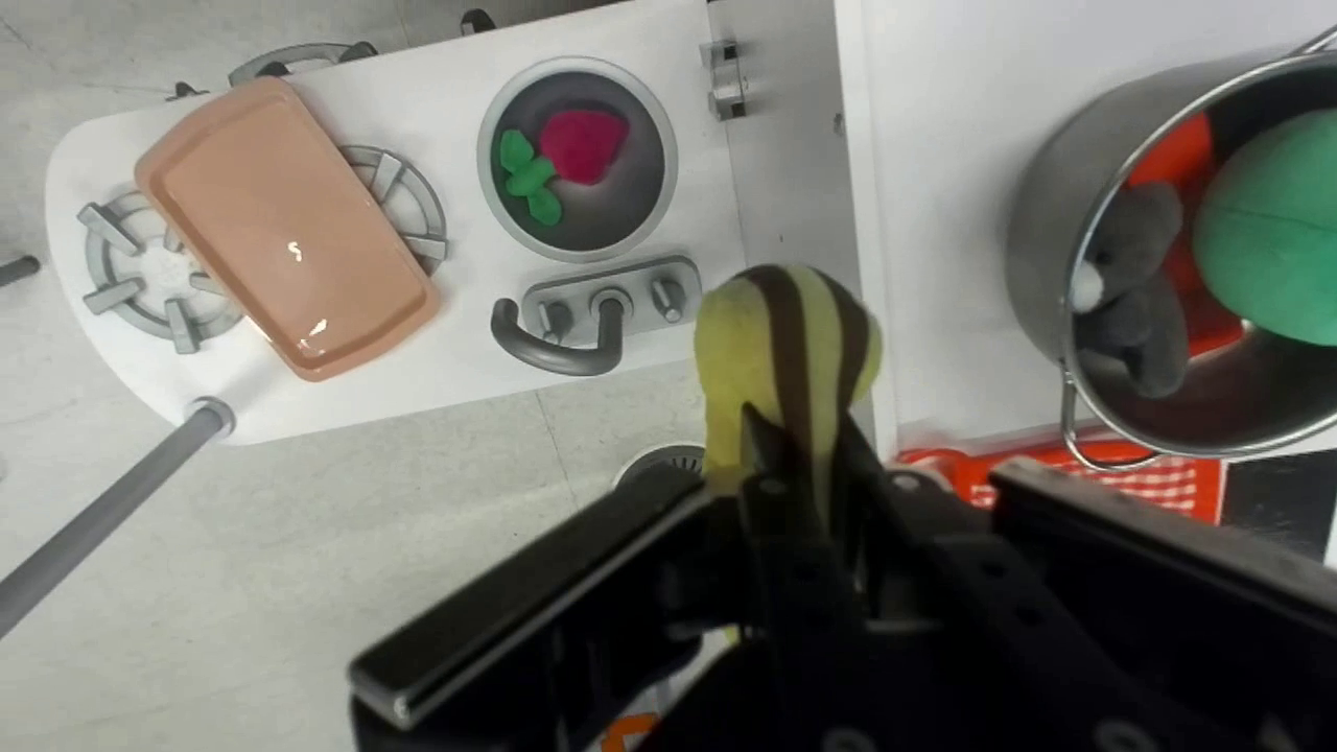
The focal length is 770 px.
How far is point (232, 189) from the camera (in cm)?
61.6
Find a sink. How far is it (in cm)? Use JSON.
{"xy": [632, 208], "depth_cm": 65.9}
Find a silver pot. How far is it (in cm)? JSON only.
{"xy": [1049, 239], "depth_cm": 23.4}
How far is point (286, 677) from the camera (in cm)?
147.6
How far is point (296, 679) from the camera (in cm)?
147.9
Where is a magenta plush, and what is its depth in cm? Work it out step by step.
Pixel: (584, 145)
Opposite edges: (513, 196), (598, 111)
Size in pixels = √((598 − 513)² + (196 − 111)²) = 120 px
Actual size ≈ 10.1 cm
Distance = focal length × actual size ÷ size in pixels = 770 × 10.1 ÷ 120 = 64.8 cm
